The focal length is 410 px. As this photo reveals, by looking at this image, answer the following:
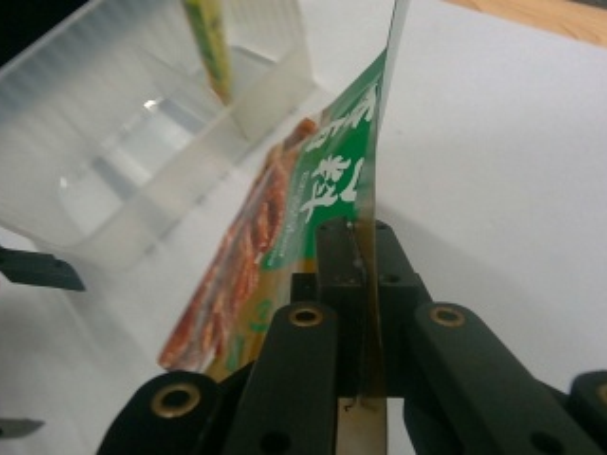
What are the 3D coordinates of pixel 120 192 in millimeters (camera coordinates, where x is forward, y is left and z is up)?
(334, 147, 28)

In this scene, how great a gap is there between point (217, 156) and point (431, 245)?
0.15m

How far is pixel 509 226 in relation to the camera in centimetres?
22.7

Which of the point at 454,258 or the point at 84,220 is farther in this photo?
the point at 84,220

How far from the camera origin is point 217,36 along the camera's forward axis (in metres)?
0.24

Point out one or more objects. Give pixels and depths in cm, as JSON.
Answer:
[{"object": "tub", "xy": [103, 143], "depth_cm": 36.0}]

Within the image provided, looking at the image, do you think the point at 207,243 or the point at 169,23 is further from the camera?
the point at 169,23

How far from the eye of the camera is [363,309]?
8.0 centimetres

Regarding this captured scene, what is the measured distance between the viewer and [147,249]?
0.29m

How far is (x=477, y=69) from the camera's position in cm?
29.0

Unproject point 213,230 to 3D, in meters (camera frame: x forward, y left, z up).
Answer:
(0.286, 0.062, -0.002)

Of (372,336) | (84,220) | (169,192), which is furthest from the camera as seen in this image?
(84,220)

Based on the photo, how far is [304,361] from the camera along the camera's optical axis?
0.203ft

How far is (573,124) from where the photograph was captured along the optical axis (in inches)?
9.70

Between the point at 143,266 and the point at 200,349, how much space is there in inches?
3.26

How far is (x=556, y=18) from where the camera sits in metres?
0.32

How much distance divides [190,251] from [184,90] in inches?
4.78

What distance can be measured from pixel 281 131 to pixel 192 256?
114mm
